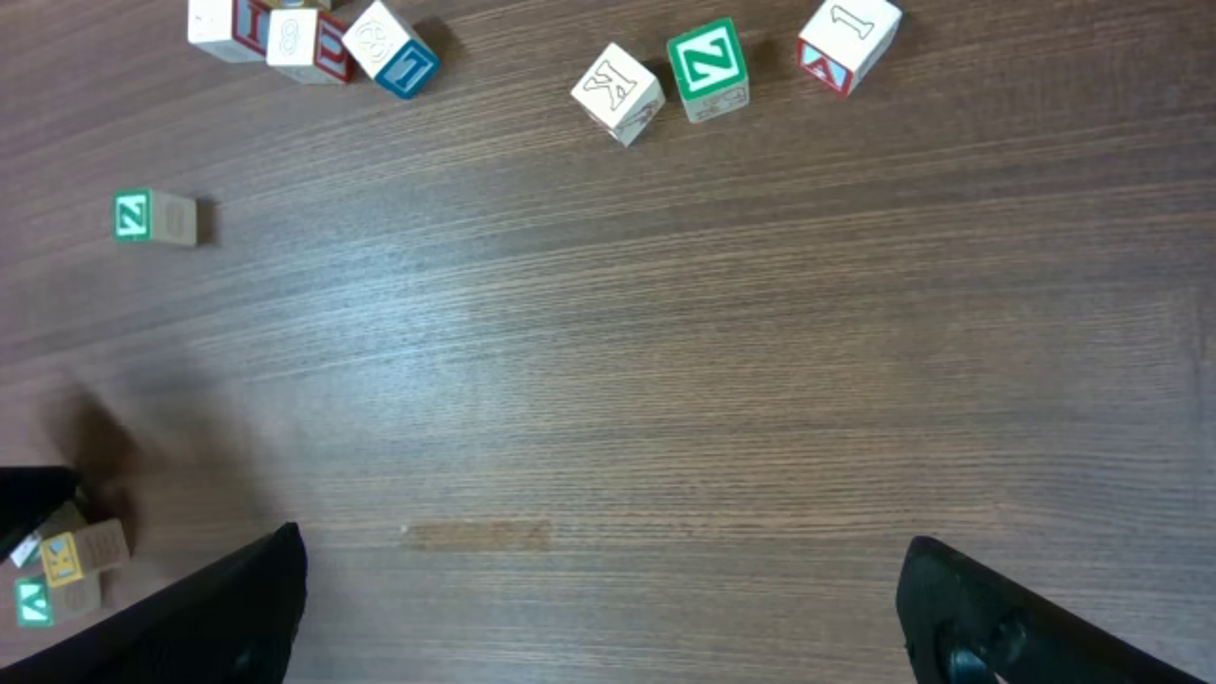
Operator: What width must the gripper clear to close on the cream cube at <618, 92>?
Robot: Probably around 4 cm.
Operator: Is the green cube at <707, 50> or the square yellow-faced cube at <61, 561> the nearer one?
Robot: The closer one is the green cube.
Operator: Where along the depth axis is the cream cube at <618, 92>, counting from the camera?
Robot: Around 28 cm.
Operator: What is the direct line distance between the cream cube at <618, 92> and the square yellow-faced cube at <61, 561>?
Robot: Straight line: 43 cm.
